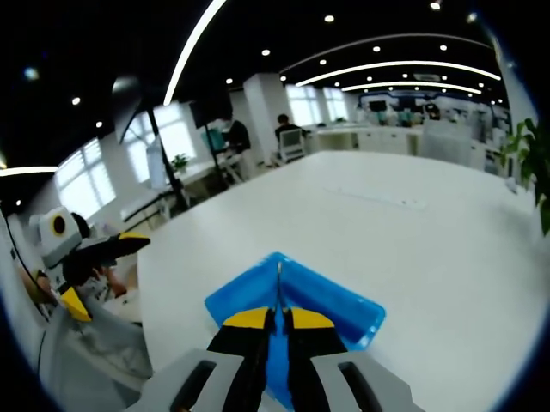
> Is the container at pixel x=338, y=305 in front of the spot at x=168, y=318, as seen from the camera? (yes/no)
yes
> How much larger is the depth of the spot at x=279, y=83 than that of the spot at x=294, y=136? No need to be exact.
44 centimeters
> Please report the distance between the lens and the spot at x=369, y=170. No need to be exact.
63 centimeters
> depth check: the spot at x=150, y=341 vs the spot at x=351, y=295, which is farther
the spot at x=150, y=341
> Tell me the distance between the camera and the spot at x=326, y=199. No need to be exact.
48 centimeters
